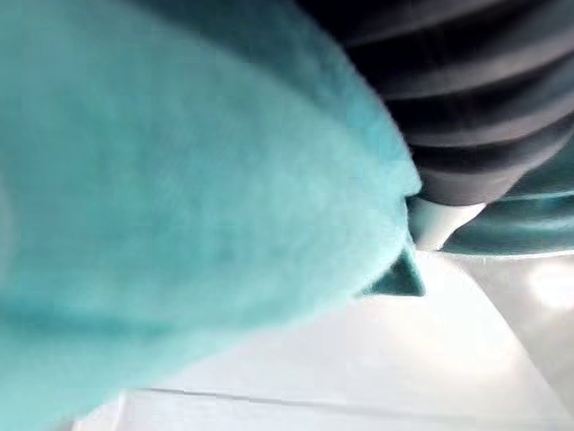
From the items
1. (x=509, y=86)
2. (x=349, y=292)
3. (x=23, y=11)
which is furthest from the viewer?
(x=349, y=292)

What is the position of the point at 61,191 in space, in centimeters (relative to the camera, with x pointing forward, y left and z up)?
(3.5, 2.5, 0.3)

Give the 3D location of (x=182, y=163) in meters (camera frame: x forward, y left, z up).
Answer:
(0.042, 0.014, 0.007)

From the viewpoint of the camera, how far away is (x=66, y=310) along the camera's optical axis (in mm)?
39

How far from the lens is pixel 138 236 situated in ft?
0.133

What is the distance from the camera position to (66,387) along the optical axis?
4.4 cm

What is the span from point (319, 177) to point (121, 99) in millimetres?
32

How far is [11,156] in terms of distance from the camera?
3.2cm

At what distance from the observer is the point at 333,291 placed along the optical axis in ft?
0.229

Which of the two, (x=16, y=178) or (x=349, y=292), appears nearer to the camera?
(x=16, y=178)

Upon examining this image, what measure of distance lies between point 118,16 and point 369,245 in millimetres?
59

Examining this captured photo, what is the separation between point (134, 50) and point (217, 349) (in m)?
0.051

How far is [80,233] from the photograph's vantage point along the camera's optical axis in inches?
1.45

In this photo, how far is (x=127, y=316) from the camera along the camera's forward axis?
1.74 inches

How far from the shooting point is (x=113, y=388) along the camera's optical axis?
0.050m

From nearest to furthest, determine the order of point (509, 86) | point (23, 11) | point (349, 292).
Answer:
point (23, 11)
point (509, 86)
point (349, 292)

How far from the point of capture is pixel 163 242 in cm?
4.2

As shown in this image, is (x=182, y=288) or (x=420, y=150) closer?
(x=182, y=288)

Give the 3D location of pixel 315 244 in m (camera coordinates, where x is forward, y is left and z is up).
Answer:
(0.060, -0.006, -0.006)

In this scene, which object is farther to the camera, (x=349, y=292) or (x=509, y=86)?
(x=349, y=292)

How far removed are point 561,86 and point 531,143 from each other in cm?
1.5

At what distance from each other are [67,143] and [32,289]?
1.7 centimetres

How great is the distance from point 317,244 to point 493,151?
0.151ft
